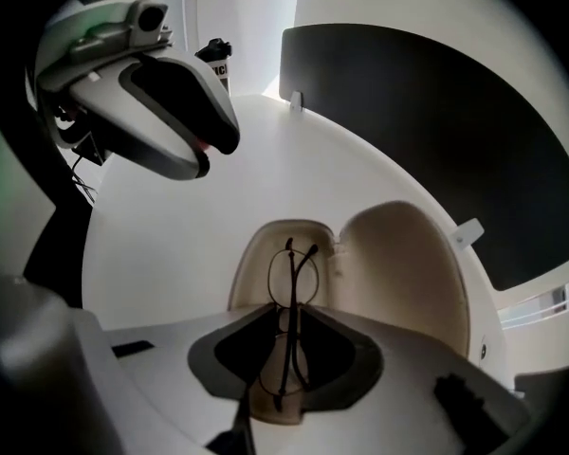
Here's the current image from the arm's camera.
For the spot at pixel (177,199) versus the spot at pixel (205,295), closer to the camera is the spot at pixel (205,295).
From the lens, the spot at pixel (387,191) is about 20.5 centimetres away.
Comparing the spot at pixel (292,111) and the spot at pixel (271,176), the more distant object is the spot at pixel (292,111).
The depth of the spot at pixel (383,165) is 24.4 centimetres.
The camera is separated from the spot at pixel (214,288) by 12.1 centimetres.
